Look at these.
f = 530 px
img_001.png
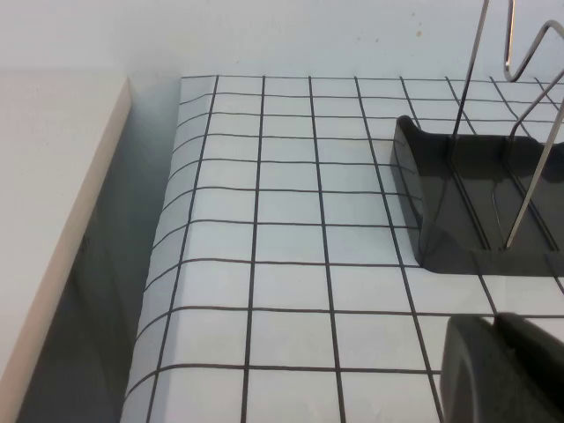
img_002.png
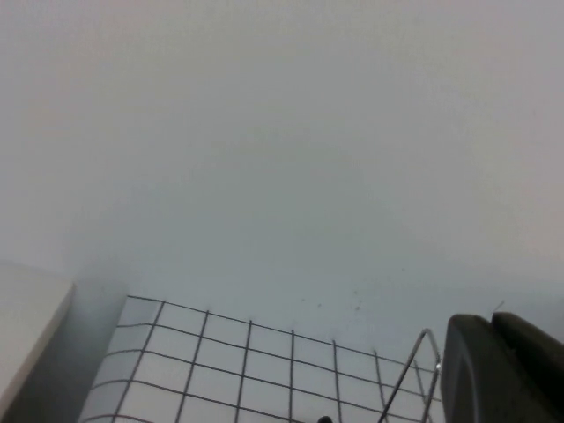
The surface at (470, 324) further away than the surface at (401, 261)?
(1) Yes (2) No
(2) No
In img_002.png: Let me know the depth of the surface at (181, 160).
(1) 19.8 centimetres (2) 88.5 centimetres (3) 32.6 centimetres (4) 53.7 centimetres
(4) 53.7 centimetres
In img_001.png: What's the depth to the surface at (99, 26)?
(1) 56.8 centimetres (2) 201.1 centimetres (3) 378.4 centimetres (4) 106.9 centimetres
(1) 56.8 centimetres
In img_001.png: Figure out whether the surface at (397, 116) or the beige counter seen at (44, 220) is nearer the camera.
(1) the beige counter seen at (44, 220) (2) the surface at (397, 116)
(1) the beige counter seen at (44, 220)
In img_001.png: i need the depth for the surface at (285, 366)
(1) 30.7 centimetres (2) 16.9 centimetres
(1) 30.7 centimetres
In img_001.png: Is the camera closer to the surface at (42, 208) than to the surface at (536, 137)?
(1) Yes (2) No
(1) Yes
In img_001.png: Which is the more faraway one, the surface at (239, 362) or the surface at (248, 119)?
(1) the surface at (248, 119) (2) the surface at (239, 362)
(1) the surface at (248, 119)
